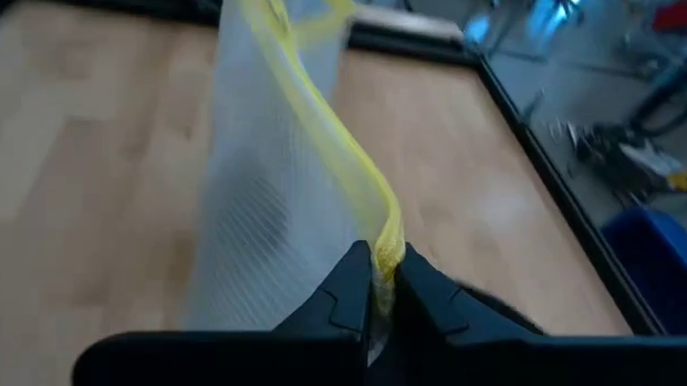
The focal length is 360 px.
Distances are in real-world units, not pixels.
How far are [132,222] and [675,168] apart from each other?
9.370ft

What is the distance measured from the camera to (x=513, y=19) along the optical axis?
359.6 cm

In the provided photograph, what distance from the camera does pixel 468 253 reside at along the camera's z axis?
0.402 meters

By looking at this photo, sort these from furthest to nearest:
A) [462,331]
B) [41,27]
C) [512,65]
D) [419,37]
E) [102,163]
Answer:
[512,65] > [419,37] > [41,27] > [102,163] > [462,331]

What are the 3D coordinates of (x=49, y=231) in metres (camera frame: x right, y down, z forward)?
(-0.249, 0.033, 0.300)

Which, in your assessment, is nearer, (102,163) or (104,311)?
(104,311)

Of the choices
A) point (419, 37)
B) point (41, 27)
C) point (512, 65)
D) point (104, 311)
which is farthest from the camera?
point (512, 65)

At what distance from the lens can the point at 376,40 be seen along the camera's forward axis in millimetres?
626

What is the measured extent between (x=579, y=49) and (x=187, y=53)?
13.524ft

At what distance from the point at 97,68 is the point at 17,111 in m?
0.104

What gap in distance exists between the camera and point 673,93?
2265mm

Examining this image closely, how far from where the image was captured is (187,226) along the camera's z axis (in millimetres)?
337

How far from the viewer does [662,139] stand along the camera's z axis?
90.56 inches

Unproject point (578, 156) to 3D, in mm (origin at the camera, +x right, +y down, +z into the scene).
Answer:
(1538, -239, 2353)

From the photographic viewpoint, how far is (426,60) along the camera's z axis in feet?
2.158

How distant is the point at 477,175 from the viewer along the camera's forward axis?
49.1 centimetres

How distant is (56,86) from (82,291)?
0.854 feet

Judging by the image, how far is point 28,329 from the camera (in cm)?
25.4

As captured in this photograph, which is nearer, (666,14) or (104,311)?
(104,311)

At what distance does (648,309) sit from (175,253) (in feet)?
1.643

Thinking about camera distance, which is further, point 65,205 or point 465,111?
point 465,111

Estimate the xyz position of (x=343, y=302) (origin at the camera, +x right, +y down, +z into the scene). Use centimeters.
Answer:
(0.0, 2.1, 6.9)

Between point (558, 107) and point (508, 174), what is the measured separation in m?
2.689
